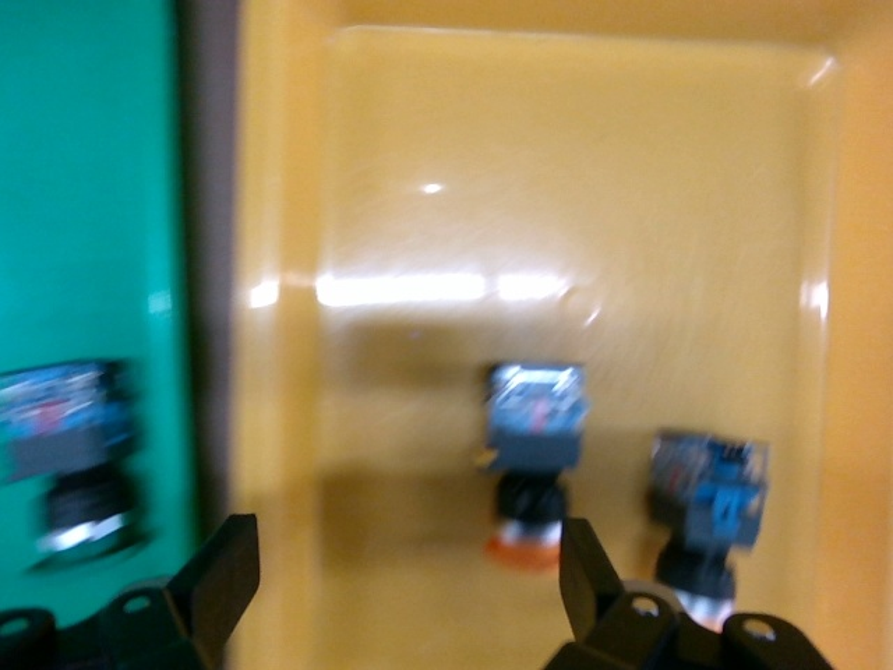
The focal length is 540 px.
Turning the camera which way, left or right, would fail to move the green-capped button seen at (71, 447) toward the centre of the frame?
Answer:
right
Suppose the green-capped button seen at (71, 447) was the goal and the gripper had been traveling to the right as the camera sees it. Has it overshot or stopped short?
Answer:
overshot
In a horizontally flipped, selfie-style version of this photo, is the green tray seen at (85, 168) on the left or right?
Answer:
right
